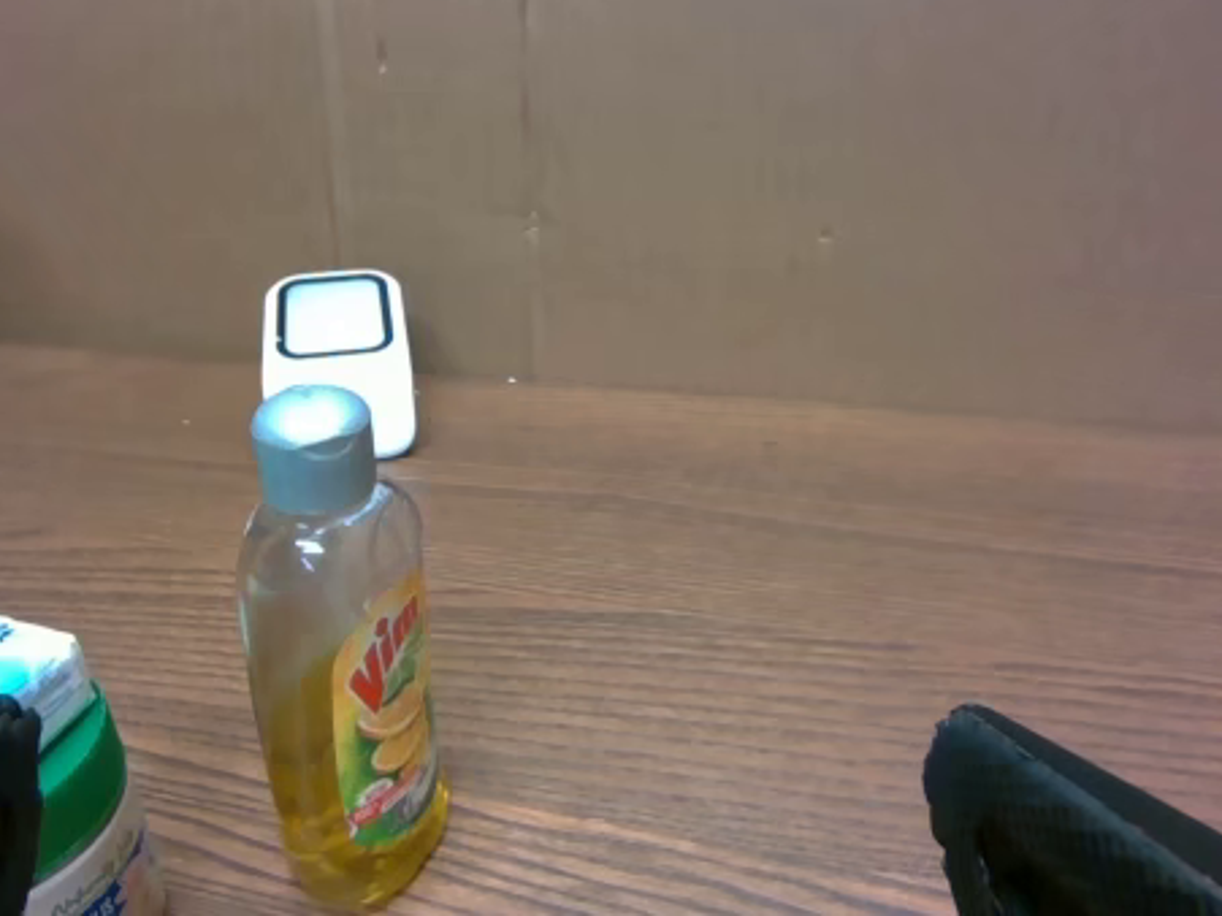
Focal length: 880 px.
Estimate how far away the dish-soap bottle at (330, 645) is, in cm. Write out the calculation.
True size ≈ 5.1 cm
Endpoints: (246, 654), (427, 636)
Size in the image = √((427 − 246)² + (654 − 636)²) = 182 px
Distance from the camera = focal length × true size / size in the image = 880 × 5.1 / 182 = 24.7 cm
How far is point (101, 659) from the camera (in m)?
0.387
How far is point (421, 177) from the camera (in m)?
0.616
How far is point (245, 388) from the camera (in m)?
0.664
